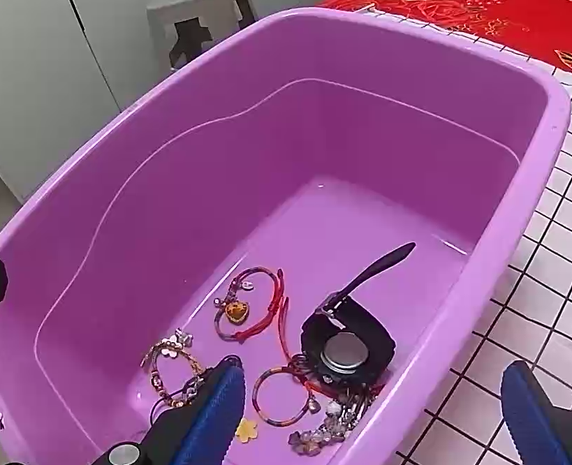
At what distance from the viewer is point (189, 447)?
0.083 metres

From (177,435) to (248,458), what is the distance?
24.7cm

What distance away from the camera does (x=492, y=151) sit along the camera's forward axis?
11.29 inches

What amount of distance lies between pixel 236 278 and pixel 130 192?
136 millimetres

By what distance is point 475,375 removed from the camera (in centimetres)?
29.5

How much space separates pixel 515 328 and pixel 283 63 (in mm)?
299

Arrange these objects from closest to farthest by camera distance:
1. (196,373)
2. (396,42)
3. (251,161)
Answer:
(396,42)
(196,373)
(251,161)

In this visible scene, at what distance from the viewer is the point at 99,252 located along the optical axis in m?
0.294

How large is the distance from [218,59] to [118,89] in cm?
142.1

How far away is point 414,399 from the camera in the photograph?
0.128 meters

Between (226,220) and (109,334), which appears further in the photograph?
(226,220)

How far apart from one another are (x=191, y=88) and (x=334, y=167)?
0.181 metres

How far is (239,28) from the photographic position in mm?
1268

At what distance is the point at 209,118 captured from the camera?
0.328m

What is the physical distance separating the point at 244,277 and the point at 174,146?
0.141 meters

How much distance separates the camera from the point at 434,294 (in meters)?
0.345

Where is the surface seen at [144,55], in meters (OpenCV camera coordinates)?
(-0.576, -0.687, 1.522)

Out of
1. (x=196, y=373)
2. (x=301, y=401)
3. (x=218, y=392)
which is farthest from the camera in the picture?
(x=196, y=373)

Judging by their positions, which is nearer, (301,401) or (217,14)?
(301,401)

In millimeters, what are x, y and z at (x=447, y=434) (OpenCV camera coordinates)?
(114, 149, 274)

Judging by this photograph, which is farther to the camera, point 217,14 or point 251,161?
point 217,14

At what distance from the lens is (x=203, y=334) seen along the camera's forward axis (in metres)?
0.369

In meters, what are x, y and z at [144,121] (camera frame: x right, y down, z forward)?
(-0.102, -0.078, 0.286)
